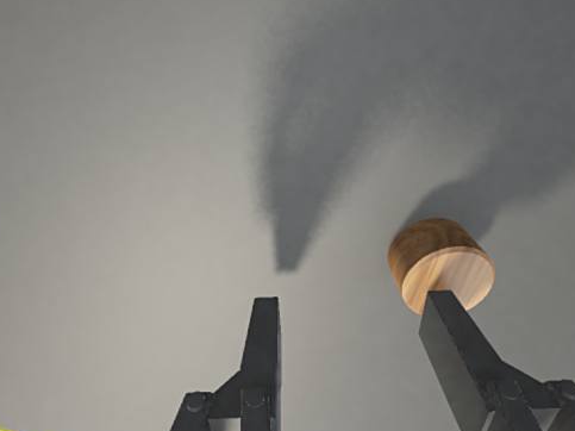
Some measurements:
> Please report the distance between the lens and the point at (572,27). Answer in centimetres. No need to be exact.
10
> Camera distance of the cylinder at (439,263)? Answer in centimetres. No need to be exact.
12
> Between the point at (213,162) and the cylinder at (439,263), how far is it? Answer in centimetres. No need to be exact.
8
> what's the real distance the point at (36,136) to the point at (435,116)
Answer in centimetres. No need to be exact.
13
